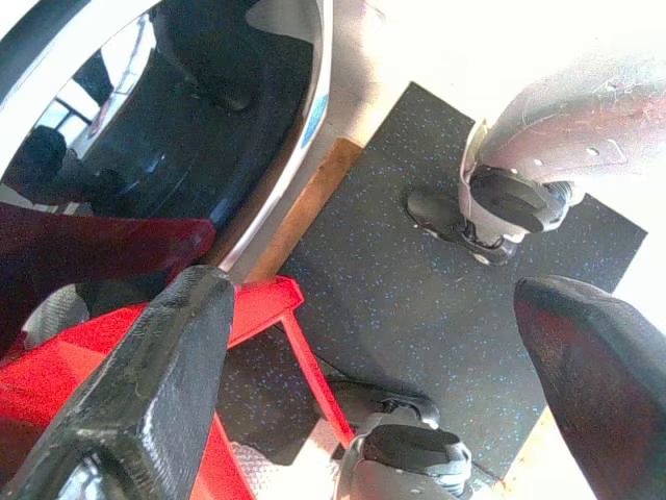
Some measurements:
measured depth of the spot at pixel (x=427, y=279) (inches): 27.0
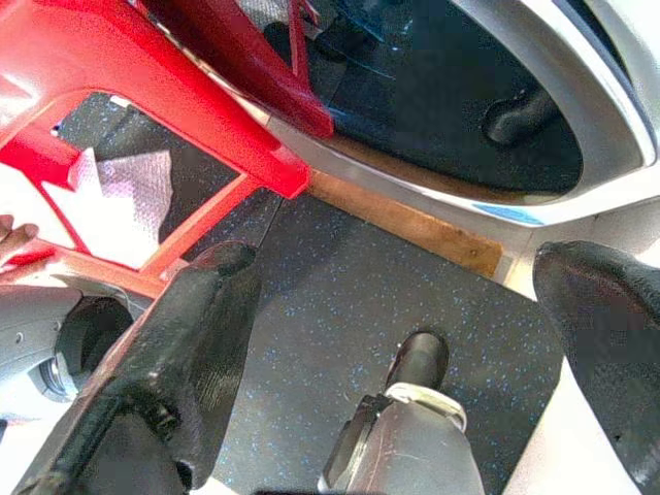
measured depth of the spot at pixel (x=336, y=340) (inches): 24.9
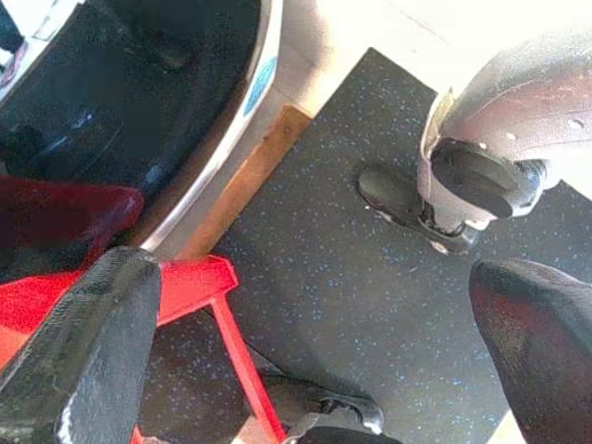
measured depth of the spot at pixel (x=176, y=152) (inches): 24.1
